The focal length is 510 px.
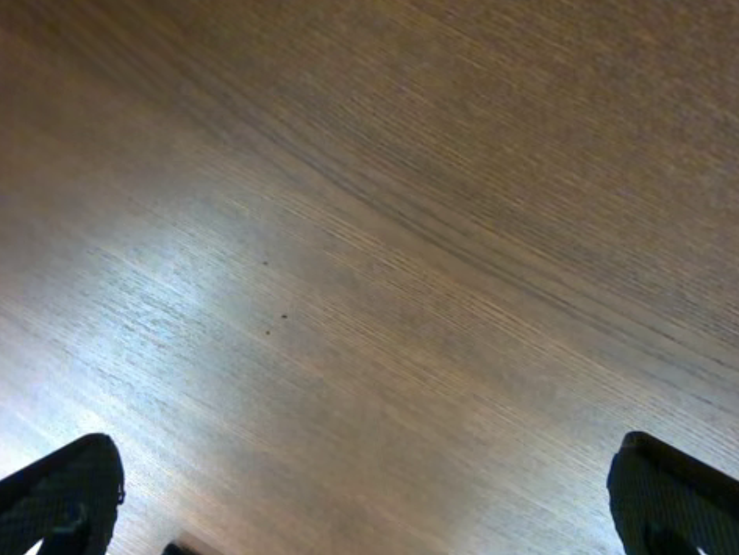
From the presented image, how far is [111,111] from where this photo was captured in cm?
28.6

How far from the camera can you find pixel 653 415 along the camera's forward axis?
25.3cm

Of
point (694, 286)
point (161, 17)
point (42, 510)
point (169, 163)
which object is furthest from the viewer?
point (169, 163)

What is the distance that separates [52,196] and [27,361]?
5.58 inches

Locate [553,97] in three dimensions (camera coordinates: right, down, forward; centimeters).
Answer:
(8.0, -7.8, 21.9)

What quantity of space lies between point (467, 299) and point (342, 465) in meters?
0.14

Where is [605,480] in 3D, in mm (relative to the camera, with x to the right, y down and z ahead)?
(128, 111, 273)

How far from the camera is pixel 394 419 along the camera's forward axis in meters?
0.30

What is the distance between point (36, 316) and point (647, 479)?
39.6 centimetres

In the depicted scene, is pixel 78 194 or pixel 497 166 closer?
pixel 497 166

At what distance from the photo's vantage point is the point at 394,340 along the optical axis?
0.28 metres

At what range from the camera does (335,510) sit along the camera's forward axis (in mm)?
339

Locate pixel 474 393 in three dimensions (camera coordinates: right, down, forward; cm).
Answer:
(5.8, 6.4, 27.8)

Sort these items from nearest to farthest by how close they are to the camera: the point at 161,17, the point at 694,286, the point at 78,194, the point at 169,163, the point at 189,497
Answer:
the point at 694,286 → the point at 161,17 → the point at 169,163 → the point at 78,194 → the point at 189,497

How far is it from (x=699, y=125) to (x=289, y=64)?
185 mm

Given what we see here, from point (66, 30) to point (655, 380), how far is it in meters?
0.36

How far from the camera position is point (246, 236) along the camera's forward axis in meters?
0.29

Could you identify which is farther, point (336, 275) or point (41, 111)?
point (41, 111)

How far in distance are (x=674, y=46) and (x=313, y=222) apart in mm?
180

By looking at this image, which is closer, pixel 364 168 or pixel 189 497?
pixel 364 168

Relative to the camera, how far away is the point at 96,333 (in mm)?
349

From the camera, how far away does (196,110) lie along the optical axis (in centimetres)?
27.1

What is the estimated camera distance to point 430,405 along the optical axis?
0.29 meters
